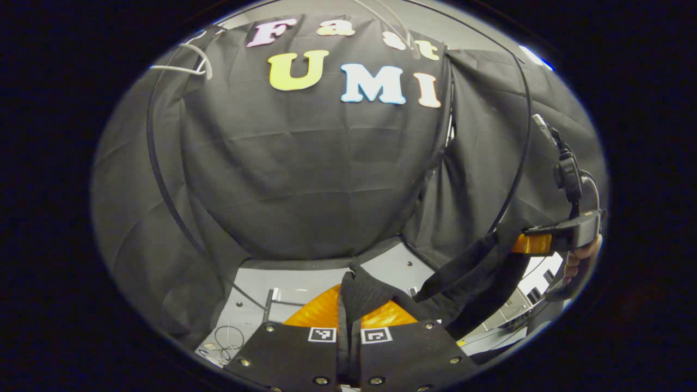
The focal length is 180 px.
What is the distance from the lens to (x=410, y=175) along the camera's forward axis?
75.3cm

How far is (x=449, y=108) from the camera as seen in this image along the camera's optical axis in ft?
2.05

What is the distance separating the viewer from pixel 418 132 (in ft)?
2.21

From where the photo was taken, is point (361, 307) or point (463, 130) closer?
point (361, 307)

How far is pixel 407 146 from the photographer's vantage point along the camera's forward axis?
2.282 feet

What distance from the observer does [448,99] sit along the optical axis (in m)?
0.60

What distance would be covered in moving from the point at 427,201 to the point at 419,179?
0.13m

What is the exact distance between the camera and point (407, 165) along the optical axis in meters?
0.73

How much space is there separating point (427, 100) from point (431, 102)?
2.4 centimetres

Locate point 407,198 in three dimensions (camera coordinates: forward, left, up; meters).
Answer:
(0.809, -0.285, -0.004)

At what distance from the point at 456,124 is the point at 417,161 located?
30.3 cm

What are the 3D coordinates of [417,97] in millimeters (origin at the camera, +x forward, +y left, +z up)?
(609, -311, 509)

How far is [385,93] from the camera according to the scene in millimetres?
583

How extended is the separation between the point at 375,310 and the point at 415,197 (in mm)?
801

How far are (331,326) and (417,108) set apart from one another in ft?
2.71

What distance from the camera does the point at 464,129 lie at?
636 millimetres

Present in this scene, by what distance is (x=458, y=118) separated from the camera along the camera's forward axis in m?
0.63

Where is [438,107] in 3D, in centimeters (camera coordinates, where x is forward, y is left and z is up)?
(63.3, -42.5, 48.1)

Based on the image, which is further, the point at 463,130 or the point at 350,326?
the point at 463,130

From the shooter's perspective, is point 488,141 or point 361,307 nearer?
point 361,307

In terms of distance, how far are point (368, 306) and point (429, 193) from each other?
0.76 meters
